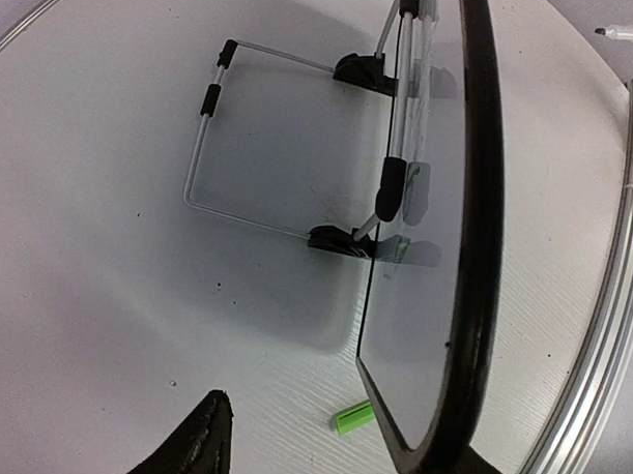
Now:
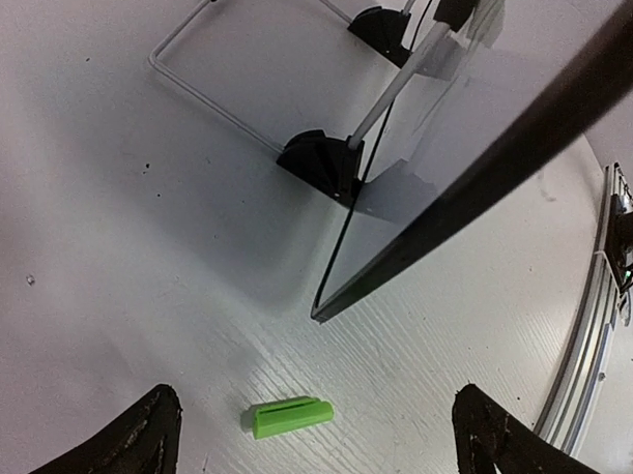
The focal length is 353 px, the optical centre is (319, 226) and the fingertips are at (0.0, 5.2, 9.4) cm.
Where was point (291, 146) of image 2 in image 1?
[314, 238]
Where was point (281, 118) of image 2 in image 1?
[301, 204]
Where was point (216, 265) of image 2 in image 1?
[287, 335]
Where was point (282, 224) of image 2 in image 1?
[325, 289]
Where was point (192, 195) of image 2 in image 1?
[256, 293]
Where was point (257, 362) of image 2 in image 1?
[330, 388]
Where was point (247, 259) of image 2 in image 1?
[307, 324]
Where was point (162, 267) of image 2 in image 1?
[253, 349]
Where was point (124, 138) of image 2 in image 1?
[195, 269]
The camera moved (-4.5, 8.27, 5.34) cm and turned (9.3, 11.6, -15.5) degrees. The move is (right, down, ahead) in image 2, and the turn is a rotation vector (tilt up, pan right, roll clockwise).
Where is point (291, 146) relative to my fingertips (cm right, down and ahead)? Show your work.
Match in image 1: (314, 238)
Lens distortion: small
With the camera's turn undone = (314, 238) rotated by (-9.3, -11.6, 15.5) degrees = (230, 285)
Shift in y = 285 - 146 = 139 px
Pixels from centre = 285 - 226 = 59 px
Depth = (focal length * move down - pixels from centre * move ahead) / shift = (353 * 8.27 - 59 * 5.34) / 139 = (2919.31 - 315.06) / 139 = 2604.25 / 139 = 18.7 cm
Right of the camera = (x - centre x) * depth / focal length = (291 - 319) * 18.7 / 353 = -1.5 cm
Down from the camera = (y - centre y) * depth / focal length = (146 - 226) * 18.7 / 353 = -4.2 cm
Offset = (right, down, depth) - fingertips = (-1.5, -4.2, 18.7) - (0.0, 5.2, 9.4) = (-1.5, -9.4, 9.3) cm
Between the fingers? no
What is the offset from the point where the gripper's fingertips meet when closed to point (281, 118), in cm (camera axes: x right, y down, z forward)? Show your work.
Match in image 1: (301, 204)
Lens distortion: small
With the camera's turn undone = (301, 204) rotated by (-9.3, -11.6, 15.5) degrees = (227, 247)
Shift in y = 247 - 118 = 129 px
Pixels from centre = 247 - 226 = 21 px
Depth = (focal length * move down - pixels from centre * move ahead) / shift = (353 * 8.27 - 21 * 5.34) / 129 = (2919.31 - 112.14) / 129 = 2807.17 / 129 = 21.8 cm
Right of the camera ~ -2.4 cm
Down from the camera ~ -6.9 cm
Offset = (right, down, depth) - fingertips = (-2.4, -6.9, 21.8) - (0.0, 5.2, 9.4) = (-2.4, -12.1, 12.4) cm
Between the fingers? no
